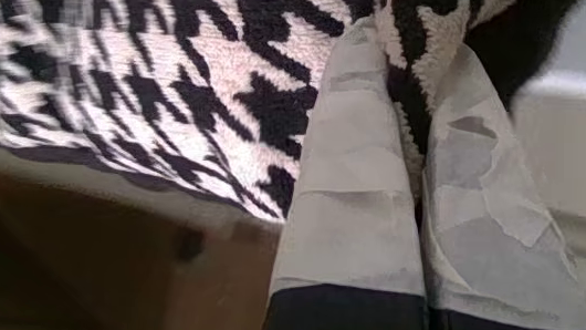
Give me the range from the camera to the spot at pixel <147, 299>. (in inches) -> 43.8 in
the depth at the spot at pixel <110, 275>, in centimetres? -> 117.8 cm
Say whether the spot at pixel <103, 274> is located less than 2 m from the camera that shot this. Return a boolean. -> true
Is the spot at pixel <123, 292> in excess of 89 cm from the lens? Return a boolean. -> true
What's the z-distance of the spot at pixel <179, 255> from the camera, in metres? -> 1.081 m
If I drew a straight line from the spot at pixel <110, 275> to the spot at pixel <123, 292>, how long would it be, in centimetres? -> 4.5 cm
